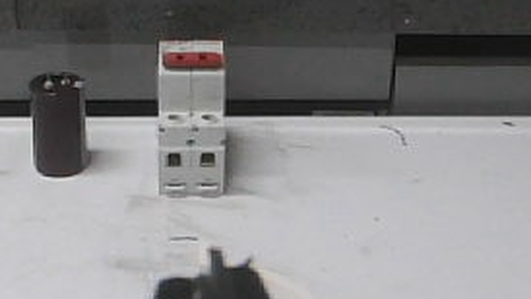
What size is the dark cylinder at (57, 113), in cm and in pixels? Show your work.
True span ≈ 5.6 cm
Opposite edges: (56, 74), (60, 175)
Span in pixels = √((60 - 56)² + (175 - 74)²) = 101 px
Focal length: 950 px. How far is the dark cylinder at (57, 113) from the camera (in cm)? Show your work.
Distance = focal length × true span / span in pixels = 950 × 5.6 / 101 = 52.7 cm
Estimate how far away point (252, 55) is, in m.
0.587
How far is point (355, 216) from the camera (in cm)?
49.1
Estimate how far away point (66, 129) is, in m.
0.518
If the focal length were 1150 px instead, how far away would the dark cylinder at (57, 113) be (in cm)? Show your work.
Distance = focal length × true span / span in pixels = 1150 × 5.6 / 101 = 63.8 cm
